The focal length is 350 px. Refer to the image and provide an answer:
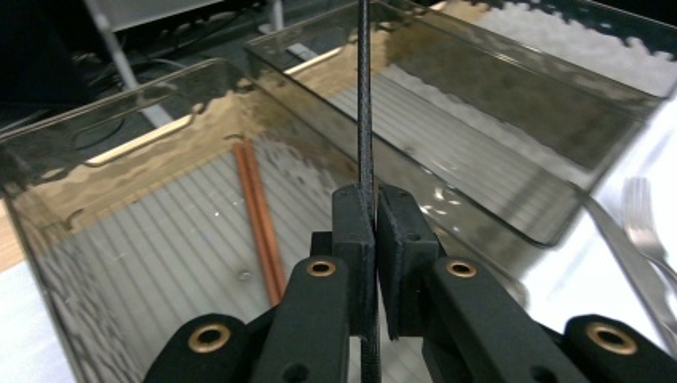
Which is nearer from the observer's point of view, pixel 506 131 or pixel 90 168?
pixel 90 168

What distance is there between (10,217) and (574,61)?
0.514 meters

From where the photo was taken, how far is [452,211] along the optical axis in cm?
19.4

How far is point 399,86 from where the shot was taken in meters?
0.376

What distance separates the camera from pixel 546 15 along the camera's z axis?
0.398m

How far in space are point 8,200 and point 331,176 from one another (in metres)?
0.172

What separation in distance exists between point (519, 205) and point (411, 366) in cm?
15.8

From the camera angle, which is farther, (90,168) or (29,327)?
(90,168)

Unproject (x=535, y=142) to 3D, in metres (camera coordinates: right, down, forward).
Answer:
(0.180, -0.044, 0.315)

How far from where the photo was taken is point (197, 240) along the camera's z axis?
0.246 m

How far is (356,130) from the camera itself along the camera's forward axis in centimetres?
22.5

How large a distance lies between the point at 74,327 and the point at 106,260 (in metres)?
0.104

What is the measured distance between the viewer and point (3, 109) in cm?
120.4

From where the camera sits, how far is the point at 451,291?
0.060 meters

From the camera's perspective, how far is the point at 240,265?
0.234 m

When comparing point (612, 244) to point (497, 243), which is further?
point (612, 244)

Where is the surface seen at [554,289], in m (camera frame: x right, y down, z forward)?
(0.146, 0.067, 0.233)
